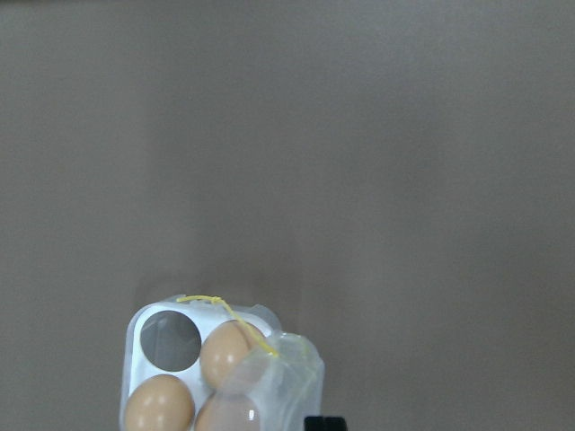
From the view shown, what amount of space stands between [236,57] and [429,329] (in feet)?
0.78

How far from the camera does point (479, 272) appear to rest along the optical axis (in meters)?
0.28

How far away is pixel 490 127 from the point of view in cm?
28.1

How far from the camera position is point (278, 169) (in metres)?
0.30

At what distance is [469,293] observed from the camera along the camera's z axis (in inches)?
11.25

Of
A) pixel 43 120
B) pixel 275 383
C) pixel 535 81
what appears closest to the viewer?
pixel 275 383

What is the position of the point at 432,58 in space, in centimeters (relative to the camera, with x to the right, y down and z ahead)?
(9.8, -10.6, 28.4)

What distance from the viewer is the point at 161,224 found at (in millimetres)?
309

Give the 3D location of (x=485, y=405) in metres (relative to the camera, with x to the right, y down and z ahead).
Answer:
(0.136, 0.132, 0.286)

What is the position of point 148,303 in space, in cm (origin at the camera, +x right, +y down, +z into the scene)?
(-10.5, 6.7, 31.2)

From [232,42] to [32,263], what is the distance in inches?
8.95

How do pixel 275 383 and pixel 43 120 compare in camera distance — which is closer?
pixel 275 383

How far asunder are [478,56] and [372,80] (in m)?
0.07

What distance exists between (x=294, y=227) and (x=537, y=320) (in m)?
0.18

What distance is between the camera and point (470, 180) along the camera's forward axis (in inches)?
11.17

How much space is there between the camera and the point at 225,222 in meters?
0.30

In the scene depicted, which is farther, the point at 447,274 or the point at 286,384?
the point at 447,274

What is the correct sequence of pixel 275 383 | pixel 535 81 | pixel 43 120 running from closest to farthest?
pixel 275 383 < pixel 535 81 < pixel 43 120

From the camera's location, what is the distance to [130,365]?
0.28m

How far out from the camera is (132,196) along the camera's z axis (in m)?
0.31

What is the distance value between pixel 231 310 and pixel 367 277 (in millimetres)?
98

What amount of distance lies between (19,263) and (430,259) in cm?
31.1

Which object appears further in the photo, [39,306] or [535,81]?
[39,306]
